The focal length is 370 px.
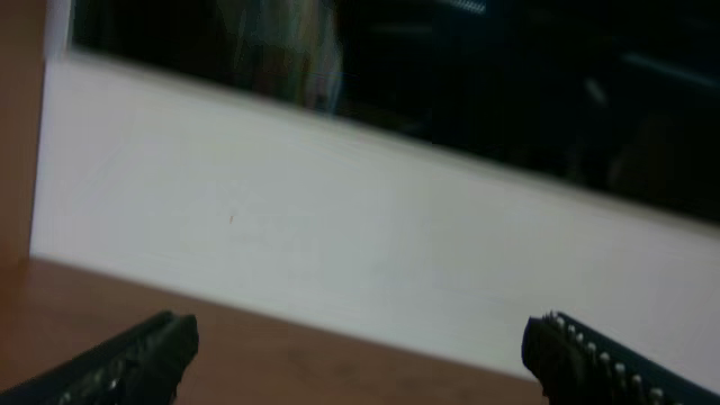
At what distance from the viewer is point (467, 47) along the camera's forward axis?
2.098 feet

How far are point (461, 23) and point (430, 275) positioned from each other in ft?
1.47

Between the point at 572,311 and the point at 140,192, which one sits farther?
the point at 572,311

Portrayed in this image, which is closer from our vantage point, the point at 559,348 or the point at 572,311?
the point at 559,348

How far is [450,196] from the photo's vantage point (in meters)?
0.64

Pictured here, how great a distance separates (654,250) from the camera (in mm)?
666

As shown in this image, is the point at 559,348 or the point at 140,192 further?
the point at 140,192

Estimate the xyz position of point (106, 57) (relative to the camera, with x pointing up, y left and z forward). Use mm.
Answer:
(243, 430, 605)

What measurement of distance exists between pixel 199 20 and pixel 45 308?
1.647ft

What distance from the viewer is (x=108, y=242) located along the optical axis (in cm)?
64.0

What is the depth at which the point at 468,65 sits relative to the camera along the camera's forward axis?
0.64m

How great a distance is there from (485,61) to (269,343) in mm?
608

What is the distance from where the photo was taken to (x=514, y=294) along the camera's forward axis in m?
0.67

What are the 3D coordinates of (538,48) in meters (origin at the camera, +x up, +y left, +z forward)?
(0.275, -0.313, 0.648)

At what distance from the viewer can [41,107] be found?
58.9 cm

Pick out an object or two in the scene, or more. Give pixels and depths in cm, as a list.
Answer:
- white wall (336, 248): 65.0 cm

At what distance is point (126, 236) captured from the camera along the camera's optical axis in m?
0.64

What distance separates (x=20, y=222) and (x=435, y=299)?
2.371 feet
